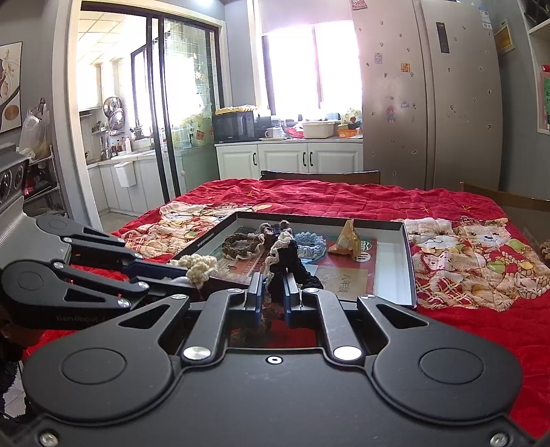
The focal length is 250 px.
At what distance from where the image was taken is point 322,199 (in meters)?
0.643

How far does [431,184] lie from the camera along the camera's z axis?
4.334 feet

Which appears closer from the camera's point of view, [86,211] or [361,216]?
[361,216]

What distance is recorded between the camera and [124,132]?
3479 mm

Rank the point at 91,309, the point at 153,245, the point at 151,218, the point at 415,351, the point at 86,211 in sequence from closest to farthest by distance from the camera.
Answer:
the point at 415,351, the point at 91,309, the point at 153,245, the point at 151,218, the point at 86,211

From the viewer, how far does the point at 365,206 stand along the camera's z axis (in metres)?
0.583

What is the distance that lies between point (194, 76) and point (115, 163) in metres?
1.681

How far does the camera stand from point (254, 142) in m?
2.139

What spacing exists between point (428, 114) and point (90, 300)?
1602 mm

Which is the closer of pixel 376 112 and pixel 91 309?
pixel 91 309

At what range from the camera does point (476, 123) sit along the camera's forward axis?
3.491ft

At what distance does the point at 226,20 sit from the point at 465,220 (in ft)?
9.566

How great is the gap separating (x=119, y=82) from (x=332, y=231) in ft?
14.551

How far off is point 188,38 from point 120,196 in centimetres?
225.8

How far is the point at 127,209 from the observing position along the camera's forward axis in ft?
10.198

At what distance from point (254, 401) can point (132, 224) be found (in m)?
0.657

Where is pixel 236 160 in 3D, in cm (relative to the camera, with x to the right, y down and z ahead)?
(-33.6, -52.0, 230.7)

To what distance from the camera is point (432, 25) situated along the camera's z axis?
95.2 centimetres

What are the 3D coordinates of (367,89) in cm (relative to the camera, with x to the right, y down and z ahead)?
(55.6, -74.4, 130.2)

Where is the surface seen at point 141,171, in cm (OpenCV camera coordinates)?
(-153.0, -52.6, 267.9)

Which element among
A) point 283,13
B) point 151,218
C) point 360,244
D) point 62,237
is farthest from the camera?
point 283,13

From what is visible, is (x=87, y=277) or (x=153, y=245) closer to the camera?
(x=87, y=277)

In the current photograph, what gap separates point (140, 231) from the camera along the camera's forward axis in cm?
55.2
